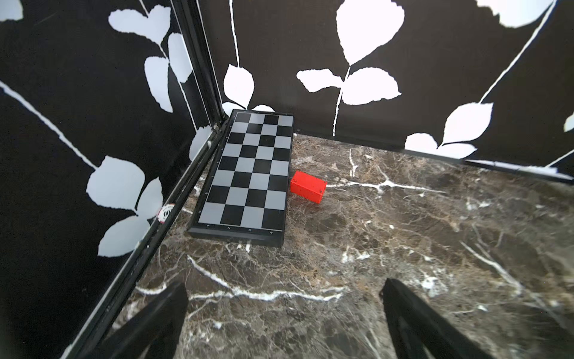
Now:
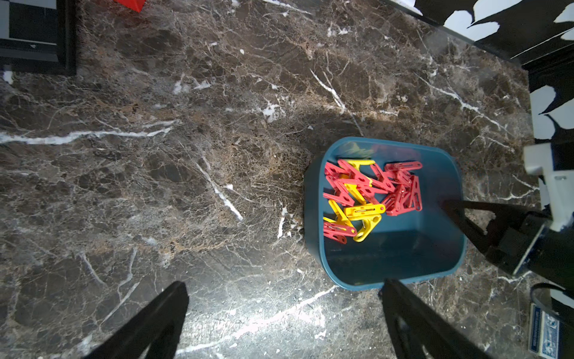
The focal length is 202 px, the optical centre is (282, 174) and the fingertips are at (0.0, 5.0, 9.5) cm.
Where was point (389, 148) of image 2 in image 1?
out of view
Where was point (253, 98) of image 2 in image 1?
[409, 270]
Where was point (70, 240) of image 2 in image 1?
out of view
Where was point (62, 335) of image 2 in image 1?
out of view
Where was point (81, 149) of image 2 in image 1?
[278, 307]
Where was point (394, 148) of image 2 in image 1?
out of view
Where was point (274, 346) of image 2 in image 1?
out of view
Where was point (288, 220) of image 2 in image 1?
out of view
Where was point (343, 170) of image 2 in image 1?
out of view
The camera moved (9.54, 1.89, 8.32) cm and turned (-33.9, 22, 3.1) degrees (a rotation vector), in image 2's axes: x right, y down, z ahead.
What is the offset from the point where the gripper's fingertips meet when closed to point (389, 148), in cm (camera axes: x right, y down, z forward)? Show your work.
Same point in image 1: out of view, so can't triangulate
Depth ≈ 27.1 cm
Right of the camera ≈ 14.4 cm
Down from the camera ≈ -3.3 cm
From the fingertips = (right, down, depth) − fingertips = (14.4, -3.3, 27.1) − (0.0, 5.0, 9.5) = (14.4, -8.3, 17.6) cm
Between the fingers? no
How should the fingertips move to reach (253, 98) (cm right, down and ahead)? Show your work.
Same point in image 1: (409, 270)
Lens distortion: small
Corrected for the turn = (409, 270) rotated by (33.9, -22, -3.1) degrees = (313, 135)
Shift in x = 313 − 253 = 60 px
Pixels from centre = 313 − 282 = 31 px
Depth = (focal length × move right − pixels from centre × move ahead) ÷ shift = (202 × 9.54 − 31 × 8.32) ÷ 60 = (1927.08 − 257.92) ÷ 60 = 1669.16 ÷ 60 = 27.8 cm
Right of the camera ≈ -3.9 cm
Down from the camera ≈ -9.7 cm
From the fingertips = (right, down, depth) − fingertips = (-3.9, -9.7, 27.8) − (0.0, 5.0, 9.5) = (-3.9, -14.7, 18.3) cm
Between the fingers? no
